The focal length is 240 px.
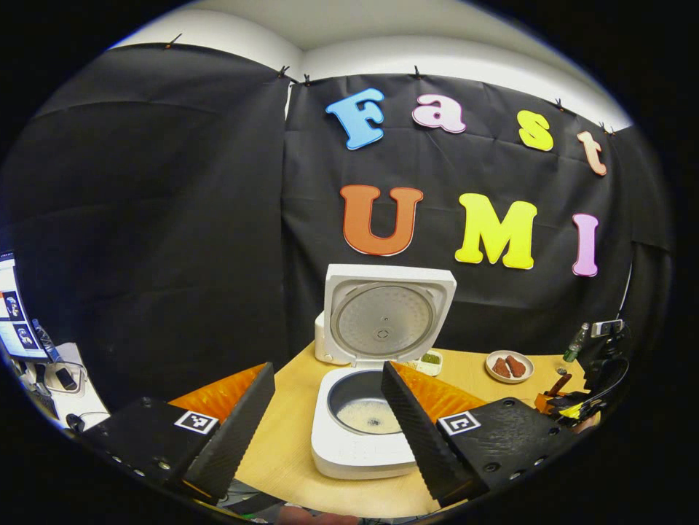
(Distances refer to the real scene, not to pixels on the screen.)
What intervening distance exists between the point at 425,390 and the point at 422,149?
900 mm

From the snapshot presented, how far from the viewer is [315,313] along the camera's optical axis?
97.7 cm

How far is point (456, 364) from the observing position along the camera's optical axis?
2.055 ft

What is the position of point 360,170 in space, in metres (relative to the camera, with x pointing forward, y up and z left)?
(0.837, 0.406, -0.044)

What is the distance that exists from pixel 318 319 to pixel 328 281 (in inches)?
12.86

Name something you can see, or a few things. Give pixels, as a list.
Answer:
- white rice cooker (358, 456)
- monitor (7, 307)

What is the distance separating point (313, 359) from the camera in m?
0.659

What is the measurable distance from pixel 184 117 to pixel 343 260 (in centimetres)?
84.6

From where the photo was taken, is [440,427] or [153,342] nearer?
[440,427]

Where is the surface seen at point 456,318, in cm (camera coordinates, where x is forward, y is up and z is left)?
(79.4, -23.7, -40.7)

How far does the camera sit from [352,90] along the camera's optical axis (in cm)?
76.8

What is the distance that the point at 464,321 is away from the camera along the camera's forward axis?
0.787m

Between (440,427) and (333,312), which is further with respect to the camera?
(333,312)

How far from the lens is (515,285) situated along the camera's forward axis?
71.6cm

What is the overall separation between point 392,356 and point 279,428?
1.010 feet

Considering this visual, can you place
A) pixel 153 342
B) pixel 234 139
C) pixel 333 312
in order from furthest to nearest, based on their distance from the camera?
pixel 234 139 → pixel 153 342 → pixel 333 312

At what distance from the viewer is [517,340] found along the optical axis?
0.727m

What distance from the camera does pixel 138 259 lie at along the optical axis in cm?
46.2
